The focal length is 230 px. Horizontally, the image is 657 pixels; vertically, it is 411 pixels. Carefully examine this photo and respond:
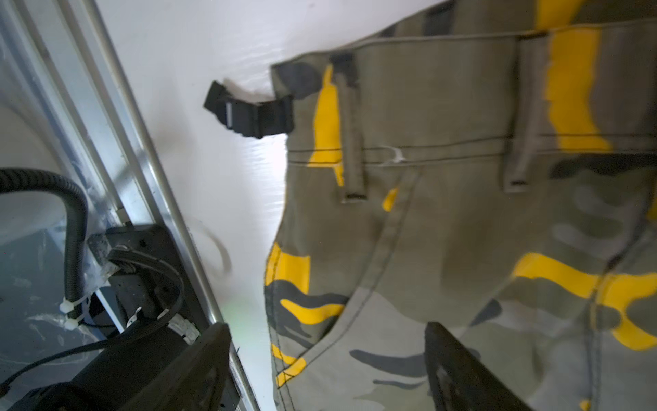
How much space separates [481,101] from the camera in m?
0.093

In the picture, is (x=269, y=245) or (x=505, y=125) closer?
(x=505, y=125)

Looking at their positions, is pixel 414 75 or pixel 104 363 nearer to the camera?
pixel 414 75

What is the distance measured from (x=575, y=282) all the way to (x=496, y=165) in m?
0.062

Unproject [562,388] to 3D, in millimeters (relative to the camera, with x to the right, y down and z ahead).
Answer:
(138, 100, 134)

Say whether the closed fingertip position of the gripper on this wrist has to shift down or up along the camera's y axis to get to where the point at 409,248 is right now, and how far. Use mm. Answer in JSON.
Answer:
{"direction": "up", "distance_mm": 31}

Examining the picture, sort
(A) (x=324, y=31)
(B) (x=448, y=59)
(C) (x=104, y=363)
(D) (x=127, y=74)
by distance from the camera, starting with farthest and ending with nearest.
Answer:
(C) (x=104, y=363)
(D) (x=127, y=74)
(A) (x=324, y=31)
(B) (x=448, y=59)

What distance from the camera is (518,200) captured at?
0.327 feet

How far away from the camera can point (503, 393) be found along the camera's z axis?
6.0cm

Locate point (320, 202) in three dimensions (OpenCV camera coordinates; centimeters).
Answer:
(-0.3, -0.1, 11.3)

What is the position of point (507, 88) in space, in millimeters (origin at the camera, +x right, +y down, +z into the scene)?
(72, -43, 91)

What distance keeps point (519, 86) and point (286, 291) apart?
0.139m

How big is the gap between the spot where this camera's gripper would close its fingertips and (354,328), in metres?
0.039

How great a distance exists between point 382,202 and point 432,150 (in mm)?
30

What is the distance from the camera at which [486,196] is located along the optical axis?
10.1cm

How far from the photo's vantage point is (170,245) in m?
0.177

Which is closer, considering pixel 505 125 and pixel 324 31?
pixel 505 125

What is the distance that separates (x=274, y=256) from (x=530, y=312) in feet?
0.453

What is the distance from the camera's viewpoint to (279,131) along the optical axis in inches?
4.57

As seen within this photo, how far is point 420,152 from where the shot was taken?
9.9 cm

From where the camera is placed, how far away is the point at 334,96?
102 millimetres

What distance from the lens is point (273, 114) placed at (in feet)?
0.373

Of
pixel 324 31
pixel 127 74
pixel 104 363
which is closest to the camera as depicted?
pixel 324 31

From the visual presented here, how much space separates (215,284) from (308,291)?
10.7cm

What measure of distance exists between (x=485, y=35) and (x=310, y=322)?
151 mm

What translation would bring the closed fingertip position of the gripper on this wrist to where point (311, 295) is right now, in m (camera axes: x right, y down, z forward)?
(-0.007, -0.004, 0.032)

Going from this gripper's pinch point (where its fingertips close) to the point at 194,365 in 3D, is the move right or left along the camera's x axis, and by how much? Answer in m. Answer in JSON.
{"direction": "left", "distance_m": 0.040}
